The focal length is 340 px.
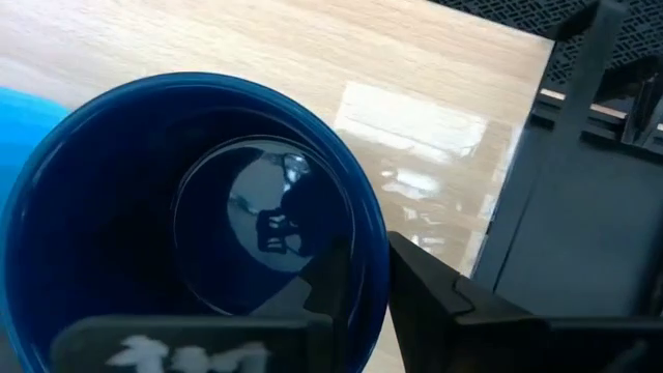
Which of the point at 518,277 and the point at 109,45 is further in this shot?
the point at 518,277

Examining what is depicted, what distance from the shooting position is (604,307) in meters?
0.311

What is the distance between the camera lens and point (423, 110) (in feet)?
0.579

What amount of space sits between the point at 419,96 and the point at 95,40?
183 mm

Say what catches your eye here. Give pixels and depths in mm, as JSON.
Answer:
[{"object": "dark-blue mug", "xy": [186, 239], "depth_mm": 142}]

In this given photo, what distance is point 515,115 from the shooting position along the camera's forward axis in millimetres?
173

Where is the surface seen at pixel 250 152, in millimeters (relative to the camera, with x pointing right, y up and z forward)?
(-35, 14, 138)

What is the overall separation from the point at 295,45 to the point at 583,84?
0.137m

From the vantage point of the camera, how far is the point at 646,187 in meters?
0.308

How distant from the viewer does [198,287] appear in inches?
5.59

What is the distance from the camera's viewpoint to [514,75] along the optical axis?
0.172 metres

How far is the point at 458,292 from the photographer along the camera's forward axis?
0.064 meters

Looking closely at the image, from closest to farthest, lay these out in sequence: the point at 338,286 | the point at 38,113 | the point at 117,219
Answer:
the point at 338,286 → the point at 117,219 → the point at 38,113

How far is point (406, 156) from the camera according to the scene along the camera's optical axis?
0.178 metres

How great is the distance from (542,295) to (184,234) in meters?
0.325

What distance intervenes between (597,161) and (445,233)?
0.237 m

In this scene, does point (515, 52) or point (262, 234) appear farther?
point (515, 52)

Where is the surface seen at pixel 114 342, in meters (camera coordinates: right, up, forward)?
(-0.023, -0.016, 0.034)
